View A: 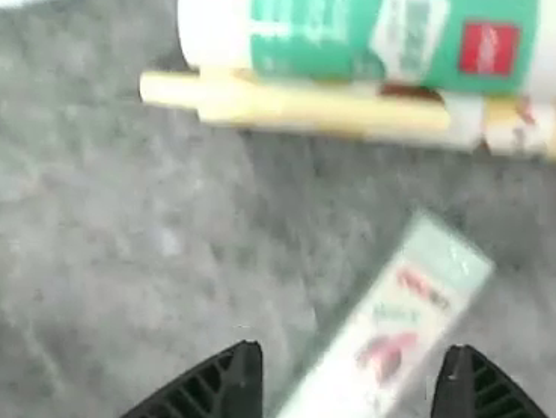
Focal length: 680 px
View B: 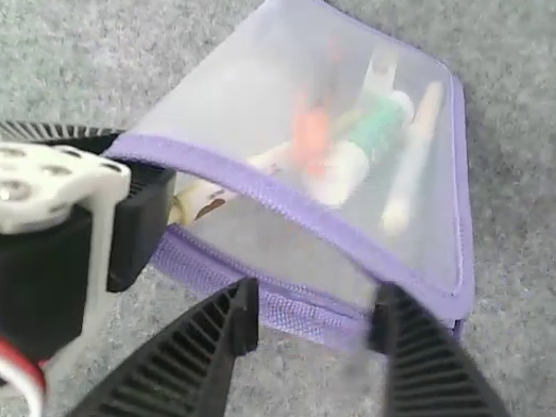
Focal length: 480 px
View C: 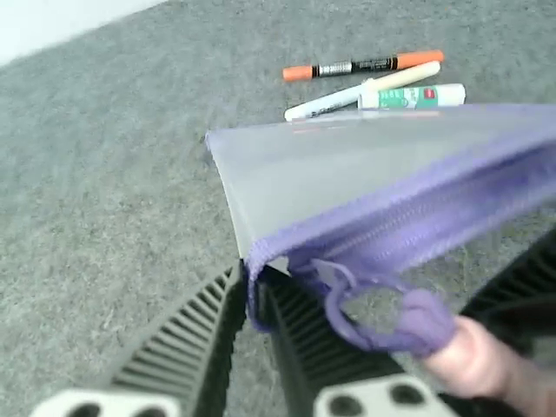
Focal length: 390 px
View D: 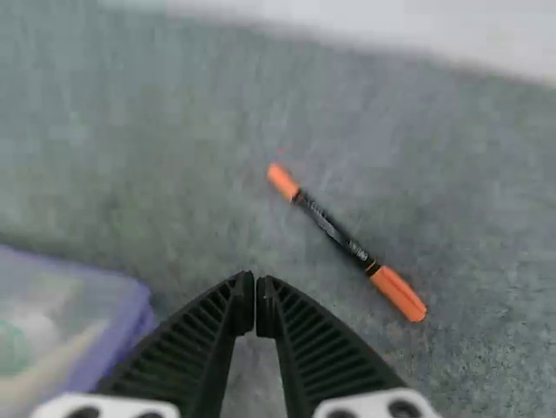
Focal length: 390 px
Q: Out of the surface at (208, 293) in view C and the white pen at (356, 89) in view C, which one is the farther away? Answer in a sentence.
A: Out of the surface at (208, 293) in view C and the white pen at (356, 89) in view C, the one further from the camera is the white pen at (356, 89) in view C.
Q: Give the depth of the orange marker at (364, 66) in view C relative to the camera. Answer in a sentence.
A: The orange marker at (364, 66) in view C sits 35 centimeters from the camera.
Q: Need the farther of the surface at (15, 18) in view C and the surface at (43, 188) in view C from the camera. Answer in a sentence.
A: From the camera's viewpoint, the farther of the surface at (15, 18) in view C and the surface at (43, 188) in view C is the surface at (15, 18) in view C.
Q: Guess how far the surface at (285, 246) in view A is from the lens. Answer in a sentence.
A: The surface at (285, 246) in view A has a depth from the camera of 14 centimeters.
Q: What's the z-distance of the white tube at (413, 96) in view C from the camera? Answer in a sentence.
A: Relative to the camera, the white tube at (413, 96) in view C sits at a depth of 33 centimeters.
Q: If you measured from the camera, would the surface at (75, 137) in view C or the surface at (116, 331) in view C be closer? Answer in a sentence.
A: Checking the surface at (75, 137) in view C against the surface at (116, 331) in view C, the one with less depth is the surface at (116, 331) in view C.
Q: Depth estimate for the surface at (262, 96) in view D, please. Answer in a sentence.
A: The camera is separated from the surface at (262, 96) in view D by 28 centimeters.
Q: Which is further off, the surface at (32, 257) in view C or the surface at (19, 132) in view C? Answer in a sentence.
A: Ranking the surface at (32, 257) in view C and the surface at (19, 132) in view C by depth, the farther comes out as the surface at (19, 132) in view C.
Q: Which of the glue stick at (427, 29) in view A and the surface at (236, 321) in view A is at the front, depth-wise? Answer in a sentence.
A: For the glue stick at (427, 29) in view A versus the surface at (236, 321) in view A, closer to the camera is the glue stick at (427, 29) in view A.
